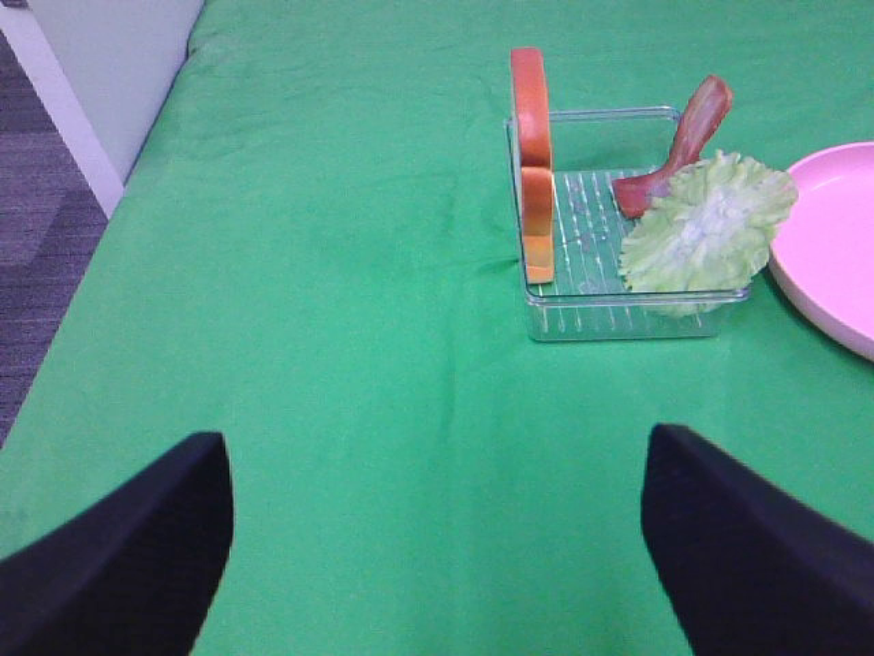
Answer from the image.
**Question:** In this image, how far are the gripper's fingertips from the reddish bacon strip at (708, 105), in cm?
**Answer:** 42.6 centimeters

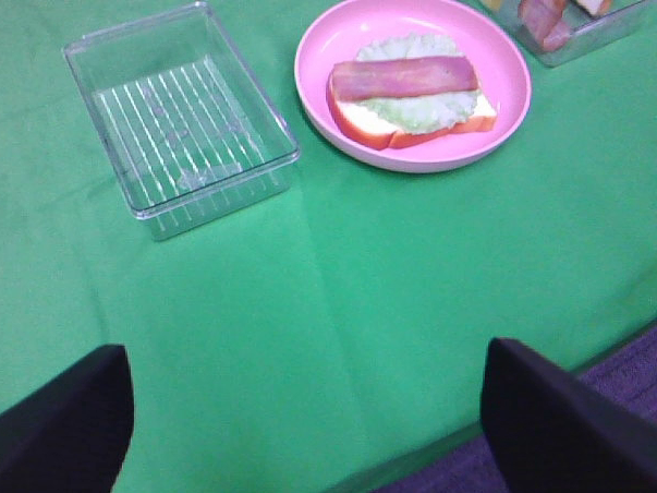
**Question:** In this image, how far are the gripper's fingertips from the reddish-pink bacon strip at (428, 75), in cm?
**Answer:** 41.3 centimeters

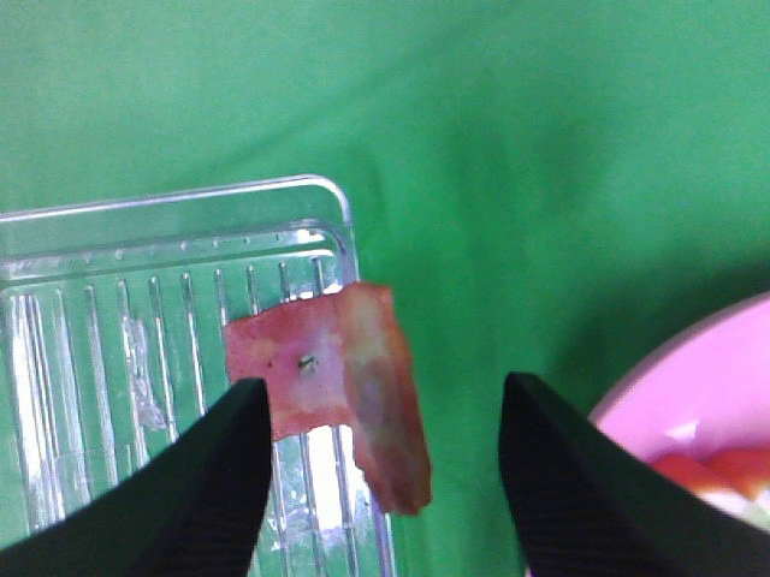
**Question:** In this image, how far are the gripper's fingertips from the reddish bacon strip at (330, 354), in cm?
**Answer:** 7.7 centimeters

